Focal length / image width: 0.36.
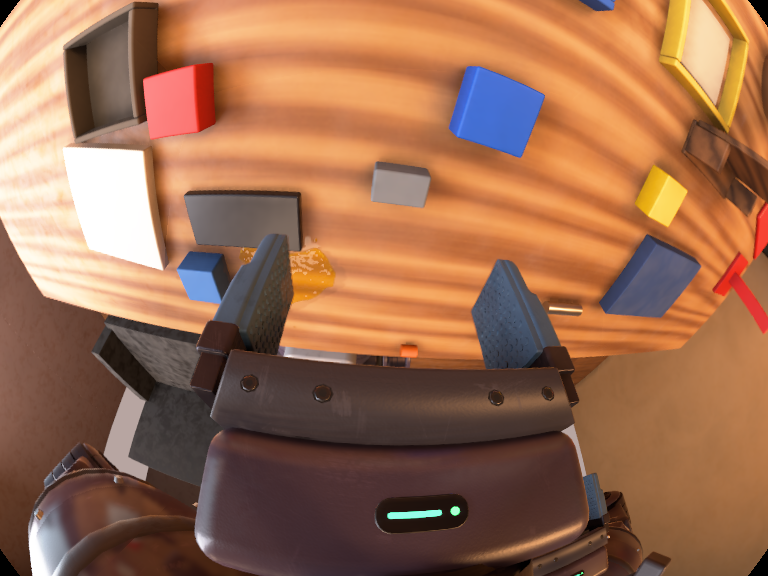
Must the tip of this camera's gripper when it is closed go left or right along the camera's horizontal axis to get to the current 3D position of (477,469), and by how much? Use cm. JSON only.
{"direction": "right", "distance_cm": 1.7}

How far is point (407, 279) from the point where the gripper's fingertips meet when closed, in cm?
14.5

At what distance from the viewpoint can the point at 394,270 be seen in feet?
0.876

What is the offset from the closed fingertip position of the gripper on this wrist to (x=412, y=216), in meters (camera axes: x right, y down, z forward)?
(0.020, -0.054, 0.094)

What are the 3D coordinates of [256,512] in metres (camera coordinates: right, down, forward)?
(-0.024, 0.043, 0.037)

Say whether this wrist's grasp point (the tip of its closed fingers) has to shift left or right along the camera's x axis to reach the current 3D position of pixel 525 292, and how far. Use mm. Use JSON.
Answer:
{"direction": "right", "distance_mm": 56}

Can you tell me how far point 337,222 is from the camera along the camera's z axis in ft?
0.751

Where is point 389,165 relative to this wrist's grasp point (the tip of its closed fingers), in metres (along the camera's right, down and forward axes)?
(0.001, -0.082, 0.055)

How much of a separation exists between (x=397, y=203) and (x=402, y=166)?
0.028 metres

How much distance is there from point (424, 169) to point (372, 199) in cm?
4.5

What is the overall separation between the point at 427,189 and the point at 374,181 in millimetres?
38

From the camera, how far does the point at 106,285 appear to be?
0.275 meters

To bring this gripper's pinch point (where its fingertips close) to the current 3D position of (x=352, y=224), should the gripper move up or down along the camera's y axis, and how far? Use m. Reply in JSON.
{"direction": "up", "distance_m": 0.048}

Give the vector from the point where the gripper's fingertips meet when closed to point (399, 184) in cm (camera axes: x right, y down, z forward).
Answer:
(0.8, -6.7, 5.4)

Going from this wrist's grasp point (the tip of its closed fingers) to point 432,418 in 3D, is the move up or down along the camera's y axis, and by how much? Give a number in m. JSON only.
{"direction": "down", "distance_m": 0.035}

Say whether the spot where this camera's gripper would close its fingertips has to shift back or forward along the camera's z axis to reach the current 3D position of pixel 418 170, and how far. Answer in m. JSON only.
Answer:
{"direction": "forward", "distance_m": 0.056}

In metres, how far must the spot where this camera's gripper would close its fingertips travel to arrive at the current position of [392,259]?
0.128

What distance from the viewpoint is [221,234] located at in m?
0.220

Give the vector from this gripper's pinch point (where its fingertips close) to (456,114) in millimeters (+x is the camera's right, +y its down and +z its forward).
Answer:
(45, -109, 25)

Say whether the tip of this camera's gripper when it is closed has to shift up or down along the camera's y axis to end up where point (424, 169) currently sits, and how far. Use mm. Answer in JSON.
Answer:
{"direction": "up", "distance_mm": 82}
